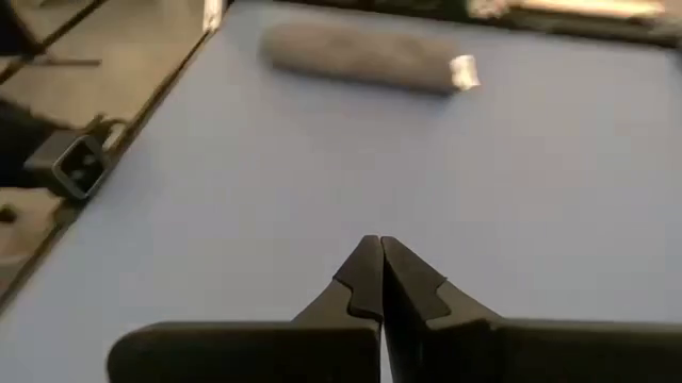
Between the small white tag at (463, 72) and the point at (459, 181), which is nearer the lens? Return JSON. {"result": "point at (459, 181)"}
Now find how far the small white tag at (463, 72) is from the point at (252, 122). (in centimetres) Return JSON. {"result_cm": 29.8}
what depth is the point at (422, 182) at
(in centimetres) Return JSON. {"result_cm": 37.7}
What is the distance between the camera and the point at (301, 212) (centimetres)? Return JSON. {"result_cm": 34.1}
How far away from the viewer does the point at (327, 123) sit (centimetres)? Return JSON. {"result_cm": 42.3}
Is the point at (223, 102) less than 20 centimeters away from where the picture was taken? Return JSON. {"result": false}
